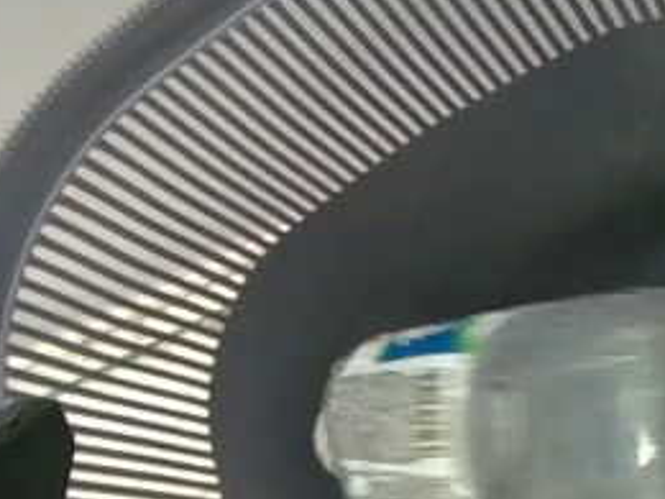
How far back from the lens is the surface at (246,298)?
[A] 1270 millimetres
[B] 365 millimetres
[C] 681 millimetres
[B]
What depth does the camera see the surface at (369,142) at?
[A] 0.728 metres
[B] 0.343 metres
[B]
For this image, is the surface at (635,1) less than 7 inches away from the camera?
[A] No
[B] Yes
[A]
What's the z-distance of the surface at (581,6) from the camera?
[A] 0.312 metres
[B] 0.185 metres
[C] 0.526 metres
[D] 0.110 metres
[A]
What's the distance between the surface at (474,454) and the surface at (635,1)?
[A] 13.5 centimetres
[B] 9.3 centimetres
[A]
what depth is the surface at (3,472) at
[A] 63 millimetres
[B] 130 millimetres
[B]
